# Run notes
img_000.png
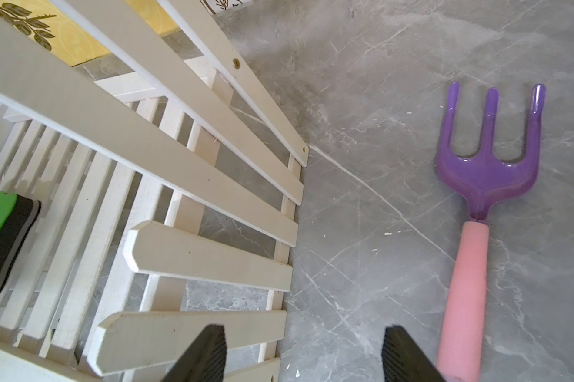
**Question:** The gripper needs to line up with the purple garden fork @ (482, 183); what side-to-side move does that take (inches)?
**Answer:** right 5.7 in

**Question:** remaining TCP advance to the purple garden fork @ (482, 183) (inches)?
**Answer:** 5.8 in

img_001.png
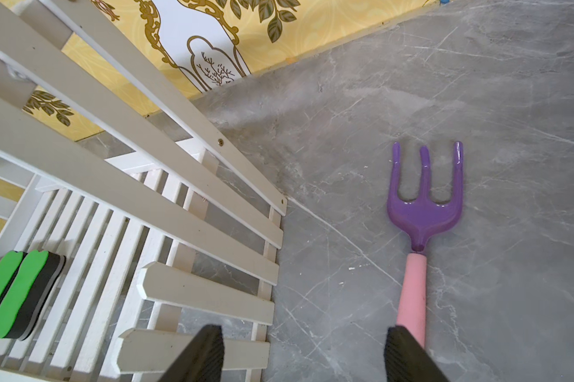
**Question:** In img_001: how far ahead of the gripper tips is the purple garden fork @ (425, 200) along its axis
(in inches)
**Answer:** 7.8 in

